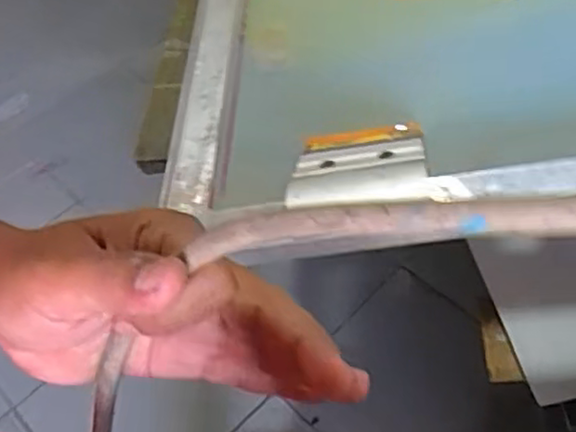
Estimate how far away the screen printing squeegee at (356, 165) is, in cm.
49.9
